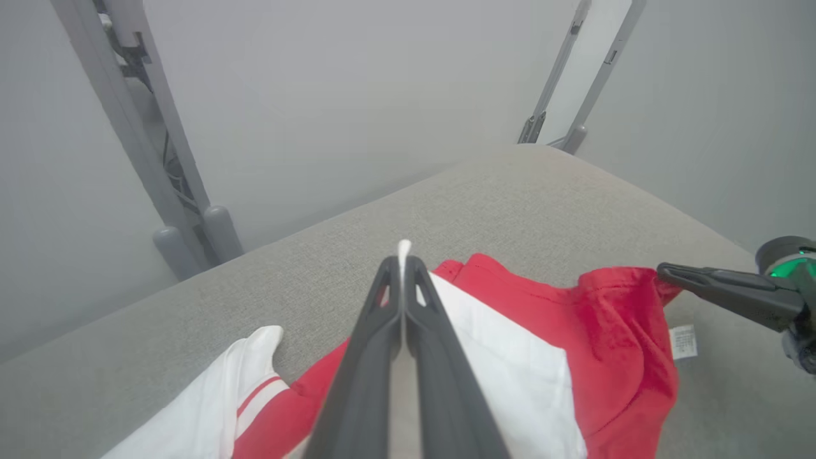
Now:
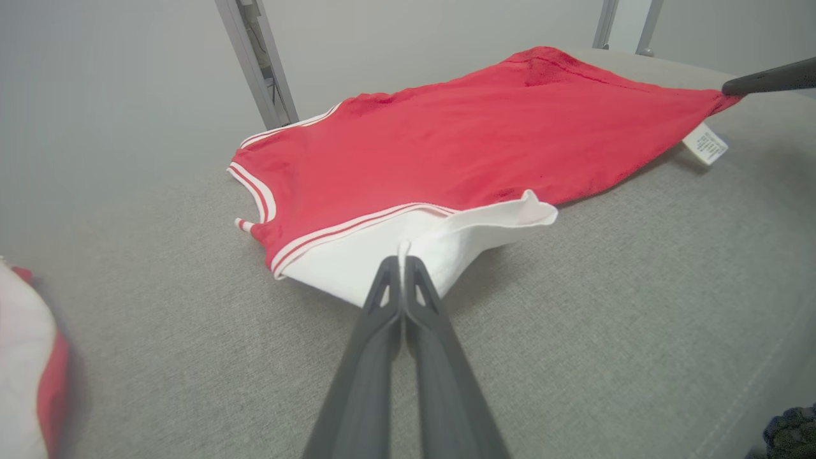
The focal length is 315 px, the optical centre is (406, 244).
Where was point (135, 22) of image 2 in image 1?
out of view
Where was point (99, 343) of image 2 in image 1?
out of view
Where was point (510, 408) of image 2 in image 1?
out of view
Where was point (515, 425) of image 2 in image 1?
out of view
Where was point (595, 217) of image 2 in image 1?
out of view
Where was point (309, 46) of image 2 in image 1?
[212, 100]
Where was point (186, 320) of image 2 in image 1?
out of view
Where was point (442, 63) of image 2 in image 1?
[383, 123]
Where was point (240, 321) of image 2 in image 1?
out of view
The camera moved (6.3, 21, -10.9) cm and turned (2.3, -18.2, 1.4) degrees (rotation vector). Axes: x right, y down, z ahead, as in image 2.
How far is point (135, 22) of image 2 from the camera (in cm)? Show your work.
Same point in image 1: out of view, so can't triangulate
Depth ≈ 44.7 cm
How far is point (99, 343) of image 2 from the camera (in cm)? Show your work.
Same point in image 1: out of view, so can't triangulate
Depth ≈ 18.4 cm
